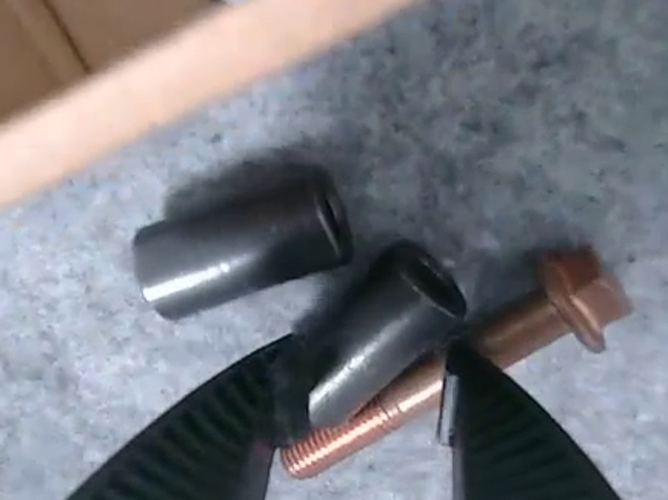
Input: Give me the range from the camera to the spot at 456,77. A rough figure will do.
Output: 0.12 m
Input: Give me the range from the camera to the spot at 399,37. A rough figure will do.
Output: 0.11 m
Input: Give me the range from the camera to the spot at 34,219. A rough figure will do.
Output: 0.13 m
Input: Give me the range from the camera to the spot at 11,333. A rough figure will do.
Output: 0.14 m
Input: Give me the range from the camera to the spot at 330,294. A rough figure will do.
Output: 0.13 m
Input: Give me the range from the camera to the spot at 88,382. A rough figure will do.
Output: 0.14 m
